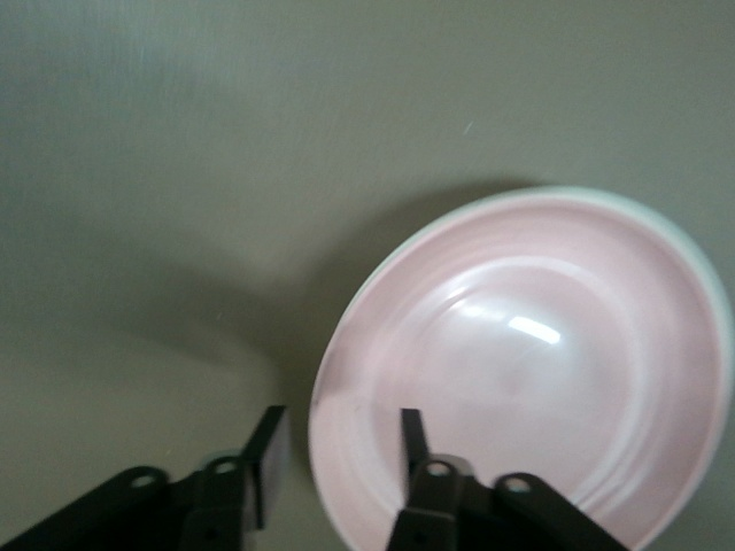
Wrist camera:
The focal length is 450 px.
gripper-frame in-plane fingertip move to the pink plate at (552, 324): right 0.095 m / up 0.038 m
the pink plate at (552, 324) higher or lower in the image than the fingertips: higher
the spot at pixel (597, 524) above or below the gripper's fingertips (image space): below
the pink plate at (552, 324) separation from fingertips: 0.112 m
